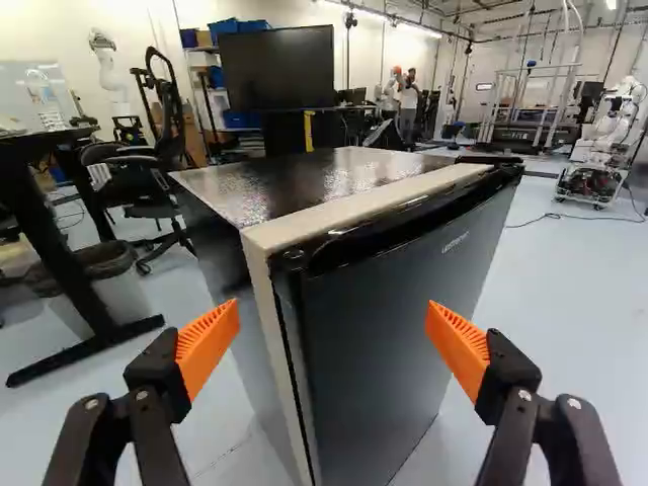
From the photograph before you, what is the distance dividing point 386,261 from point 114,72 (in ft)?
9.01

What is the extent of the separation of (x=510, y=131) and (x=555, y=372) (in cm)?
582.7

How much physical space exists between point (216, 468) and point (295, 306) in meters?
0.78

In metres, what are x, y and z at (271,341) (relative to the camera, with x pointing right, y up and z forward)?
(-0.065, -0.092, 0.254)

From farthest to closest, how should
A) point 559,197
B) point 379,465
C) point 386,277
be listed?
point 559,197, point 379,465, point 386,277

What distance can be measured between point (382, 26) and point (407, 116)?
2.30 meters

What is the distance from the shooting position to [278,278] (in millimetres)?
175

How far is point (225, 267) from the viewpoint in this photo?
30.2 cm

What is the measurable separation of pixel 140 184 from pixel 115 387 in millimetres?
967

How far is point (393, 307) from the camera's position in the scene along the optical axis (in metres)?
0.27

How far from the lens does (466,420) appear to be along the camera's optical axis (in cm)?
74.9

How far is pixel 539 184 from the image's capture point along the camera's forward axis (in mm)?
3303

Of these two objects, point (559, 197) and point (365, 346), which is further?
point (559, 197)

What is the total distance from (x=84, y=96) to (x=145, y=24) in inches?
47.99

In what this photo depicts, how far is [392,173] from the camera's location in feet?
1.20

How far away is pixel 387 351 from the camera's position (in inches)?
11.85

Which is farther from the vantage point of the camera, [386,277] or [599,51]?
[599,51]

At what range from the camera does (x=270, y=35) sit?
234.5 centimetres

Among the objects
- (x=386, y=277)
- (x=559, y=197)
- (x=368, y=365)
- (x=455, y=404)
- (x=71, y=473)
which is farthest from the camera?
(x=559, y=197)

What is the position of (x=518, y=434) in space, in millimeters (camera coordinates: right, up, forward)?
(69, -68, 88)

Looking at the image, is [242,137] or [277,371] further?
[242,137]

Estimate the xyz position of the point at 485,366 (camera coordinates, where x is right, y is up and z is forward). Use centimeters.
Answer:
(7.3, -5.4, 11.6)

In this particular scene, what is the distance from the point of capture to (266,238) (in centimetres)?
18.9
